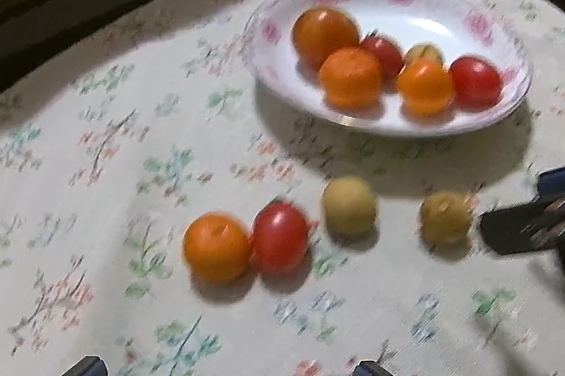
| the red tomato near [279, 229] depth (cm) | 21.8 |
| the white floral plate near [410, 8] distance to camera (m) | 0.316 |
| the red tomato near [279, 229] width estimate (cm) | 2.6 |
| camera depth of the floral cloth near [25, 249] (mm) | 258 |
